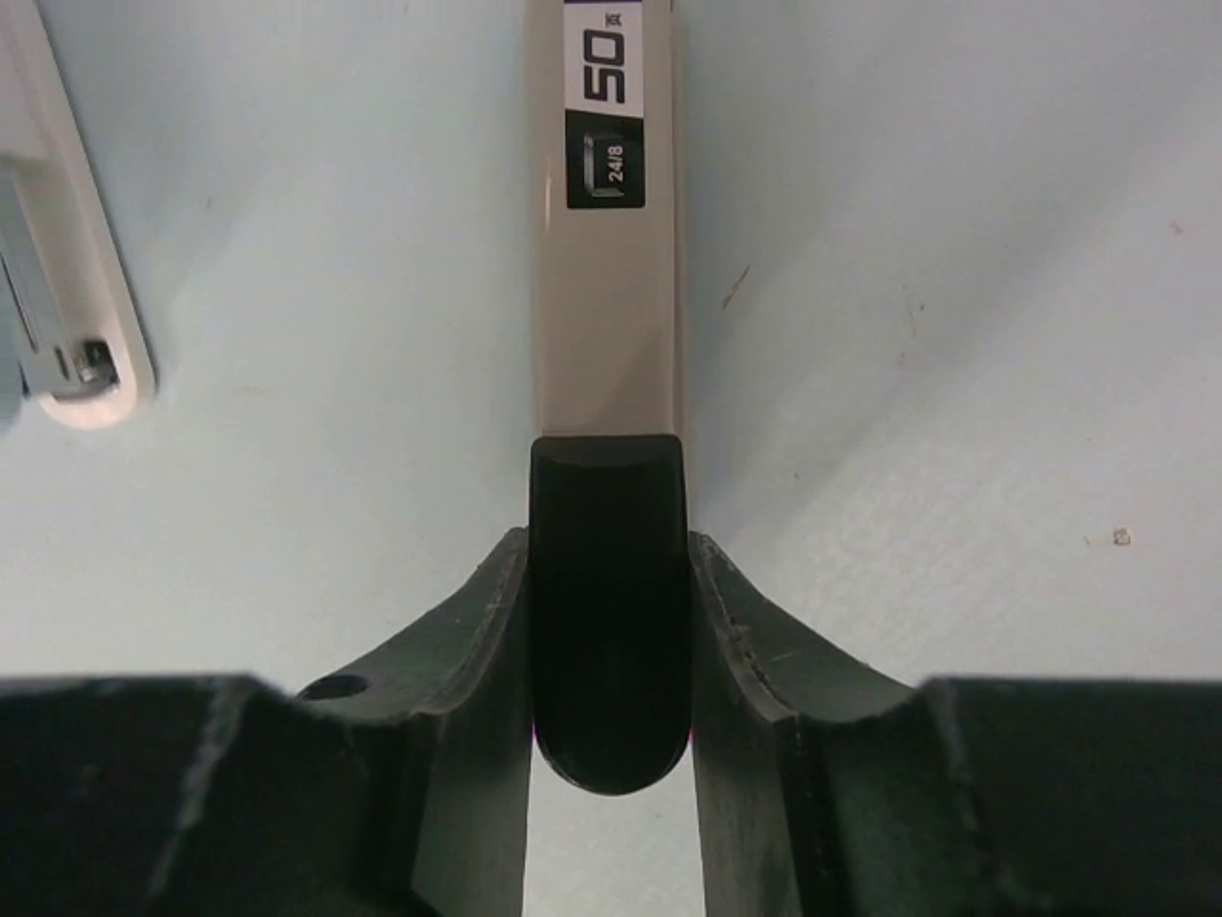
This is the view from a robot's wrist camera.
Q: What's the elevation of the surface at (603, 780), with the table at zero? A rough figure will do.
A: 62 mm
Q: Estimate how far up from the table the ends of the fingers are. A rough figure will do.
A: 34 mm
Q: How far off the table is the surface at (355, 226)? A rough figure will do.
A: 0 mm
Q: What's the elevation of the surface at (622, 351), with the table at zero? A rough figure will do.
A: 40 mm
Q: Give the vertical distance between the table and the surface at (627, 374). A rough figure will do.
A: 41 mm
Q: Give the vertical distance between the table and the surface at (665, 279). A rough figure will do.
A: 37 mm
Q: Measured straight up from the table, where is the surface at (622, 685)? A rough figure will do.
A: 58 mm
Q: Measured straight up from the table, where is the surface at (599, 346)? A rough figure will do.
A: 41 mm
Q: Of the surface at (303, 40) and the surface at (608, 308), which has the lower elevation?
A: the surface at (303, 40)
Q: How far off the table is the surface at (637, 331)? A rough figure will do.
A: 39 mm
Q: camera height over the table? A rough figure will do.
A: 175 mm
